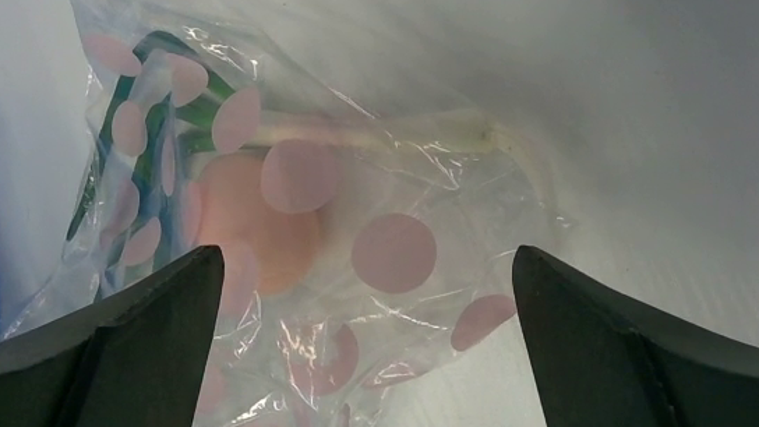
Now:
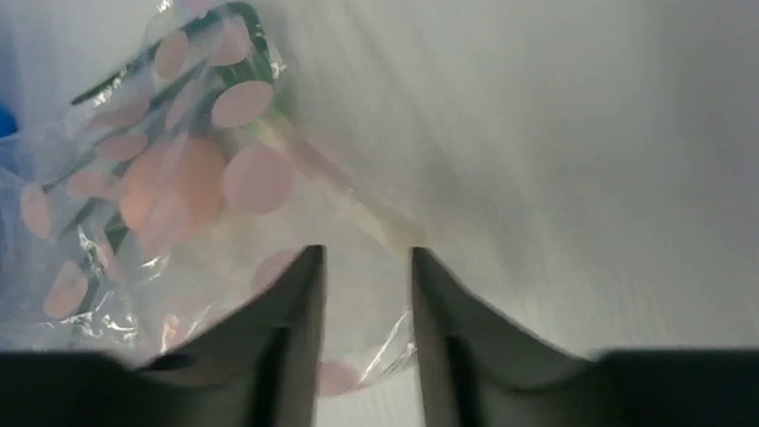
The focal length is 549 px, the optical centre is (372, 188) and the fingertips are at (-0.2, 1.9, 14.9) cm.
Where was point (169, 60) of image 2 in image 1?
[130, 132]
